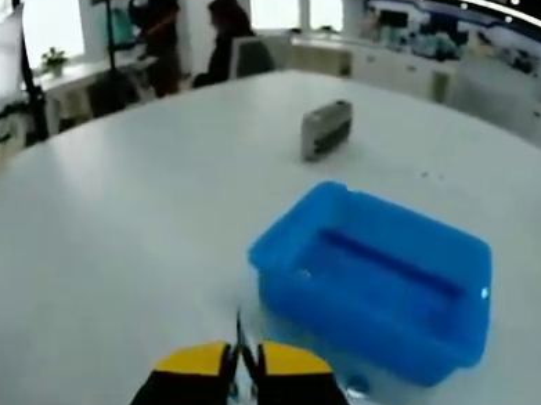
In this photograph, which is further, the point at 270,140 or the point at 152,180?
the point at 270,140

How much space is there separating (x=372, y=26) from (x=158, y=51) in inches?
166.20

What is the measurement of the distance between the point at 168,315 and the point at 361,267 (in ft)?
0.553

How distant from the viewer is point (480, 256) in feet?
0.647

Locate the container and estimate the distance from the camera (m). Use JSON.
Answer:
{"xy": [375, 275], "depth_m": 0.241}

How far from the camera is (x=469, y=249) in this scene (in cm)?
20.5

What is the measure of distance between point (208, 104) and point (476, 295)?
2.149 feet

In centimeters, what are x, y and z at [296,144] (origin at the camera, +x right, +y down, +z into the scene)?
(4.3, -9.4, 46.8)

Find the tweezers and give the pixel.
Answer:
[241,333]

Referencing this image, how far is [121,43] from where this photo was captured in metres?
1.403

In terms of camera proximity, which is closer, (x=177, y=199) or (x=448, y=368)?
(x=448, y=368)

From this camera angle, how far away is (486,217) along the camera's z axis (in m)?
0.312

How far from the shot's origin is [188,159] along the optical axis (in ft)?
1.376

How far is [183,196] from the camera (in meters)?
0.339

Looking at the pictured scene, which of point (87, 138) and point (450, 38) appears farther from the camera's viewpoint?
point (450, 38)

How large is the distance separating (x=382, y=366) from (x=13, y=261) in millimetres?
367

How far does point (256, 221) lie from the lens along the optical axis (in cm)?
30.3

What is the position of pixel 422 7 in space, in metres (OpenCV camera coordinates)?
(3.008, -3.642, 4.105)

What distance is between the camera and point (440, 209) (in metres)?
0.326
